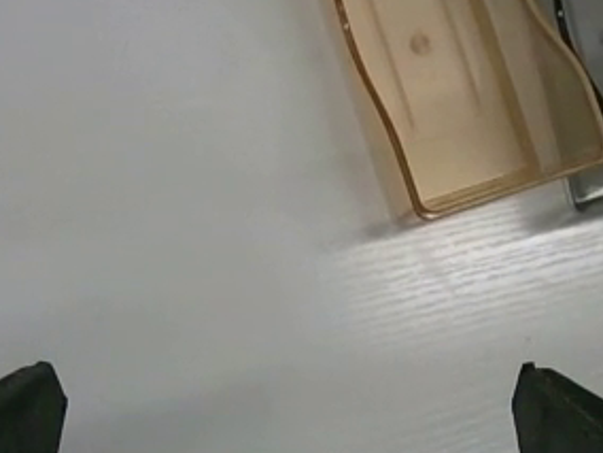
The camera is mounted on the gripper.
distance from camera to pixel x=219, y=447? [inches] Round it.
14 inches
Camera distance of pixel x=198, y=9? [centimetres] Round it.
38 centimetres
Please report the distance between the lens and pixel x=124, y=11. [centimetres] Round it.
38 centimetres
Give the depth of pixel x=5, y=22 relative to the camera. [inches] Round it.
15 inches
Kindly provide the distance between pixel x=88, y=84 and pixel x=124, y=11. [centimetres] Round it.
4 centimetres
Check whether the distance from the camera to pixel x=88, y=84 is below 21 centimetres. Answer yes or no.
No
